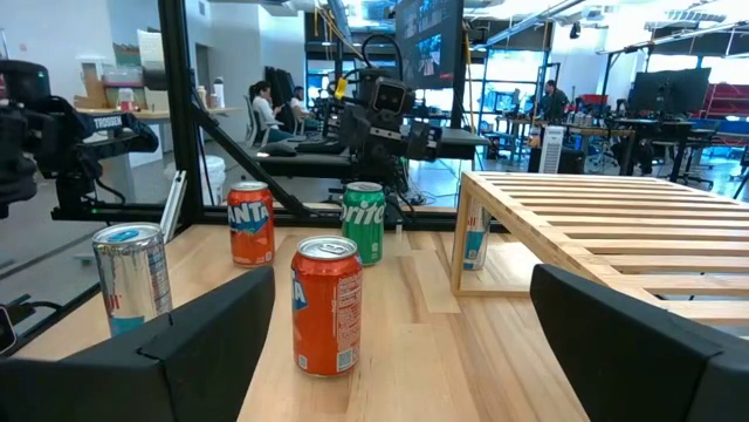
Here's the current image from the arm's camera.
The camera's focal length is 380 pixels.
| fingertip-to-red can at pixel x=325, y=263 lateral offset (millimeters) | left by 50 |
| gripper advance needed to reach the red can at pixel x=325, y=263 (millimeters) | 191 |
